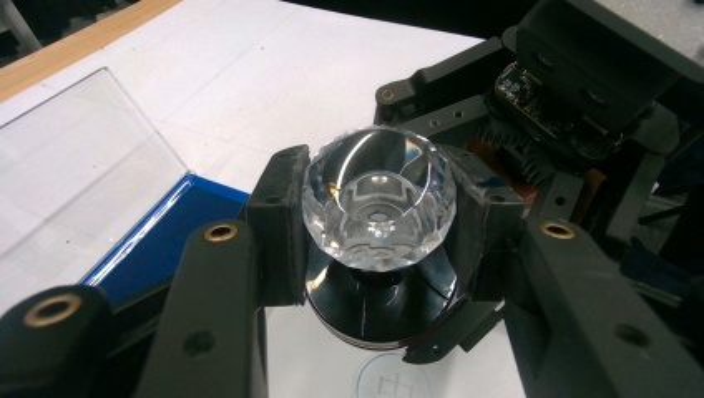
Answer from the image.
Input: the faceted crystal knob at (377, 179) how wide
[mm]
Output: 36 mm
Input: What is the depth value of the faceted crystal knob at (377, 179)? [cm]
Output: 8.4 cm
